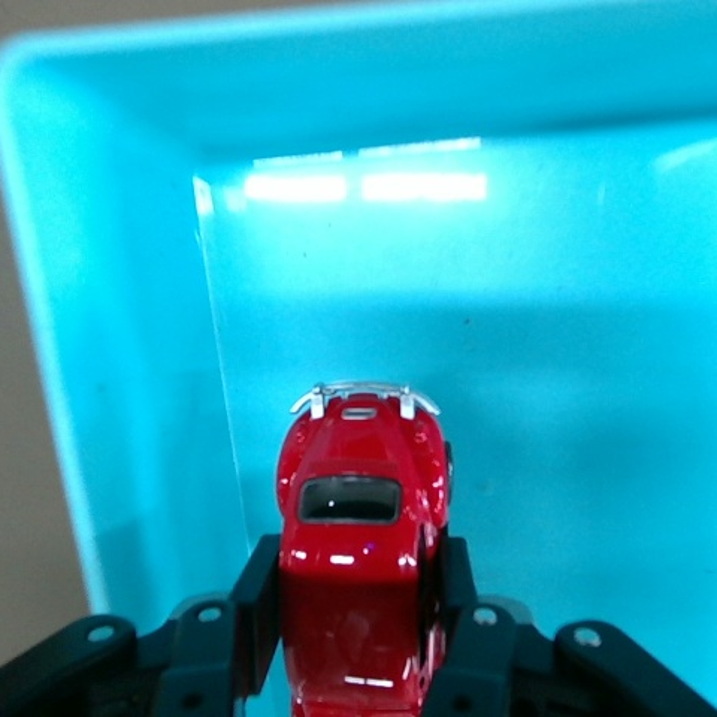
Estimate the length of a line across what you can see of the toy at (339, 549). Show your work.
True size ≈ 3.8 cm
Endpoints: (280, 549), (436, 549)
Size in the image = 436 − 280 = 156 px
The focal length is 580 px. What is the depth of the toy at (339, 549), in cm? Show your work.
Depth = focal length × true size / size in the image = 580 × 3.8 / 156 = 14.1 cm
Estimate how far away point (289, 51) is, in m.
0.143
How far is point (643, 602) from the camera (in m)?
0.261
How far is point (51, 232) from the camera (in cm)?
14.9
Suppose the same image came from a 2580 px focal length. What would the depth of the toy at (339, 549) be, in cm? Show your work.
Depth = focal length × true size / size in the image = 2580 × 3.8 / 156 = 62.8 cm
